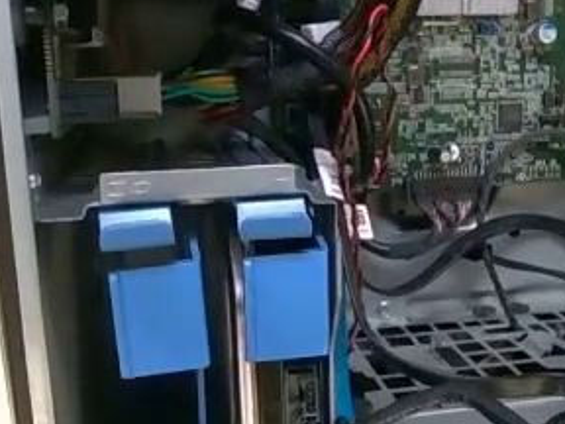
Q: How much farther off is the perforated cage seen at 528,338 than the surface at 367,110?
A: 7.6 cm.
Q: Could you check which is nearer to the camera, the surface at 201,391 or the surface at 354,173?
A: The surface at 201,391.
Q: For my depth test, please say which of the surface at 34,291 and the surface at 550,83 is the farther object.
A: The surface at 550,83.
Q: So how far away from us is the surface at 432,421 in this picture?
A: 26.2 cm.
Q: distance camera the surface at 418,375
A: 28.6 cm.
Q: What's the length of the vector from the perforated cage seen at 528,338 to the surface at 201,391?
A: 16.0 cm.
Q: If you stretched a string from the surface at 418,375 straight to the surface at 367,110, how long would it be?
A: 10.4 cm.
Q: Find the distance between the surface at 432,421 and the surface at 354,173.
A: 8.8 cm.
